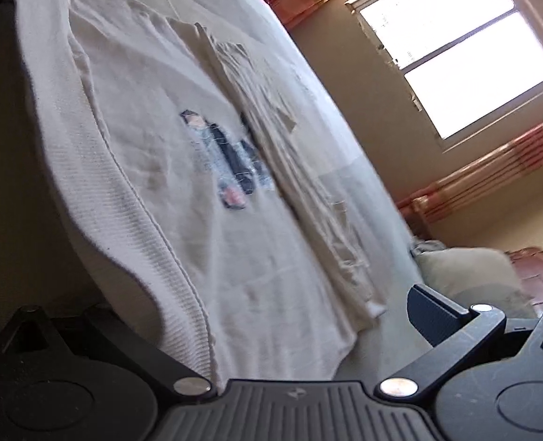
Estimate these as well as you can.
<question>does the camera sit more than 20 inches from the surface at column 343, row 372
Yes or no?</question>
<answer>No.</answer>
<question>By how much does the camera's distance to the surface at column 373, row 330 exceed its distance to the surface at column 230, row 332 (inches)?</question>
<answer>8.7 inches.</answer>
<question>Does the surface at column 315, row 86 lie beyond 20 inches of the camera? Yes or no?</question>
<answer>Yes.</answer>
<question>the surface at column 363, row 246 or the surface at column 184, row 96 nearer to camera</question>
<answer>The surface at column 184, row 96.</answer>
